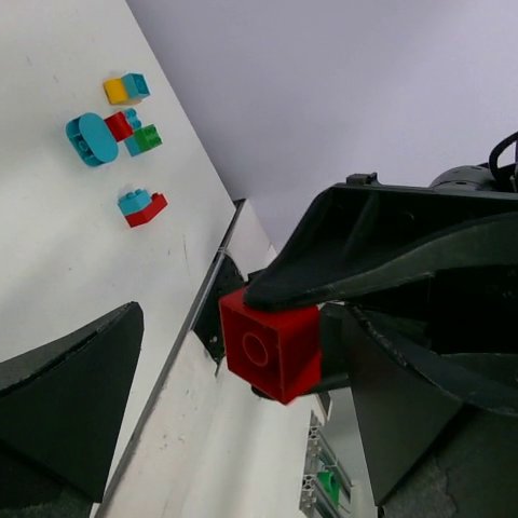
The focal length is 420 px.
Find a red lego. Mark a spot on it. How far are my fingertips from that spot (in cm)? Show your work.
Where the fingertips would meet: at (240, 311), depth ≈ 14.9 cm
Red lego: at (272, 348), depth ≈ 14.2 cm
Ahead = object depth - fingertip depth = 14.2 - 14.9 = -0.7 cm
Right of the fingertips ≈ 1.1 cm
Down from the fingertips ≈ 1.1 cm
Total distance = √(ahead² + right² + down²) = √((-0.7)² + 1.1² + 1.1²) = 1.7 cm
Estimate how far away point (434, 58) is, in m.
0.694
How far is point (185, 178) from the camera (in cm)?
75.2
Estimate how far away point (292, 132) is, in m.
0.823
